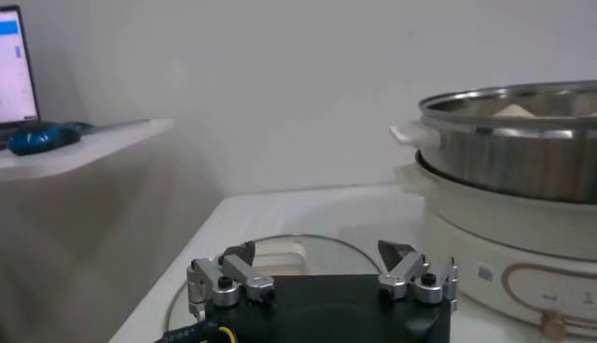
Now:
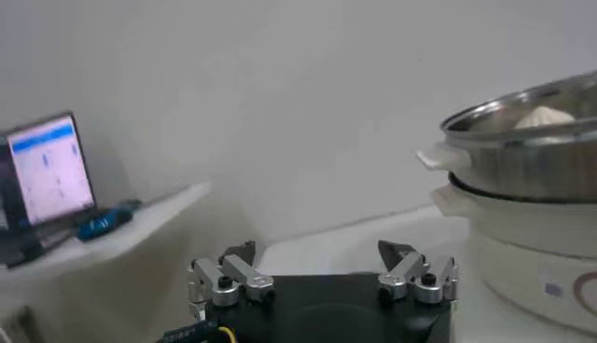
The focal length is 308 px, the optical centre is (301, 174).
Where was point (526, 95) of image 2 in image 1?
[505, 91]
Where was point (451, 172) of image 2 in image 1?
[418, 151]
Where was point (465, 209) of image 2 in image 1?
[425, 188]
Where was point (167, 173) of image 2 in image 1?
[127, 102]
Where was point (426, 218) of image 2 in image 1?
[385, 195]
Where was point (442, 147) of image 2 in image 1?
[416, 125]
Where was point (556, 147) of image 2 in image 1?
[522, 140]
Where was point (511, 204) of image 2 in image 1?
[468, 190]
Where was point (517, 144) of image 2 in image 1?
[487, 132]
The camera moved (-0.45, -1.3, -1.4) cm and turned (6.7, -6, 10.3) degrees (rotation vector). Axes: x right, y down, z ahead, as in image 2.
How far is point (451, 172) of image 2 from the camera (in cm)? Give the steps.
Same point in image 1: (418, 151)
Lens distortion: small
Without the rotation = (418, 151) rotated by (-6.7, 6, -10.3) degrees = (453, 162)
Shift in y = 162 - 172 = -10 px
Pixels from centre = 162 - 174 = -12 px
Depth = (focal length * move down - pixels from centre * move ahead) / shift = (308 * (-1.3) - (-12) * (-1.4)) / (-10) = (-400.4 - 16.8) / (-10) = -417.2 / (-10) = 41.7 cm
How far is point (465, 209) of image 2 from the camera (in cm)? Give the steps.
Same point in image 1: (425, 188)
Lens distortion: small
Without the rotation = (425, 188) rotated by (-6.7, 6, -10.3) degrees = (469, 199)
Shift in y = 199 - 209 = -10 px
Pixels from centre = 199 - 174 = 25 px
Depth = (focal length * move down - pixels from centre * move ahead) / shift = (308 * (-1.3) - 25 * (-1.4)) / (-10) = (-400.4 - (-35)) / (-10) = -365.4 / (-10) = 36.5 cm
